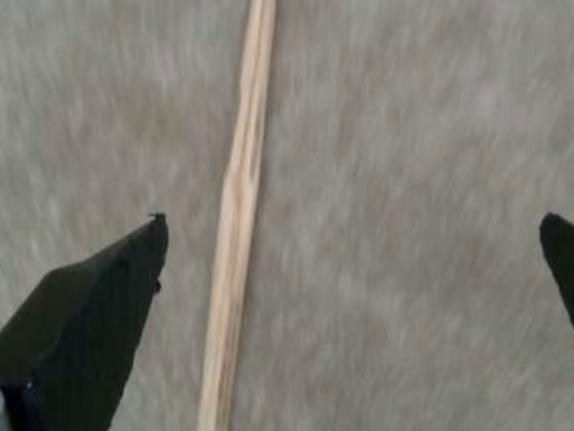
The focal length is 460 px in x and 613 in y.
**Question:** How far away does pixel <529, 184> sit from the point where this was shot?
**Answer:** 0.201 meters

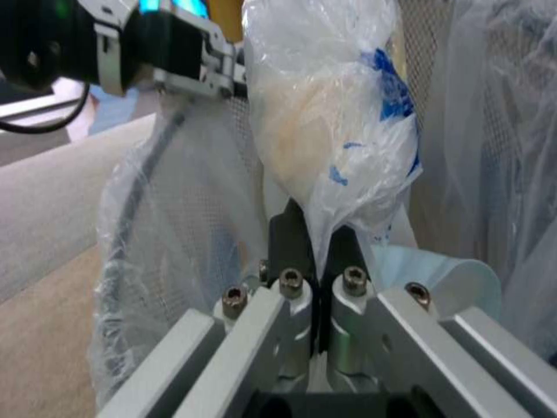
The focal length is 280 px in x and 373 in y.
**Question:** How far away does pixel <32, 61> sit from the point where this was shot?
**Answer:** 0.169 meters

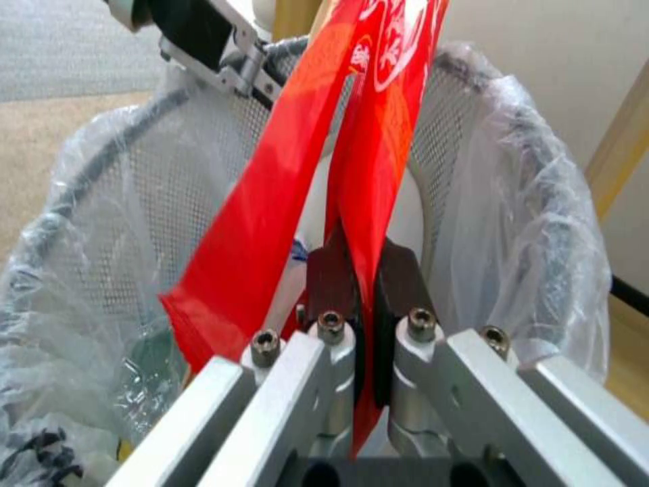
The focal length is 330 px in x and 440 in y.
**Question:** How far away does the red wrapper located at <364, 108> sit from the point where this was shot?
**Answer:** 0.119 meters

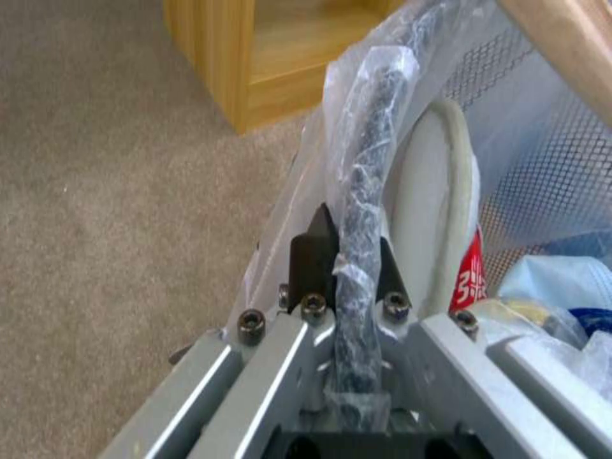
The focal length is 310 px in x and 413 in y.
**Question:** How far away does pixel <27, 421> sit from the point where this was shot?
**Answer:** 0.332 meters

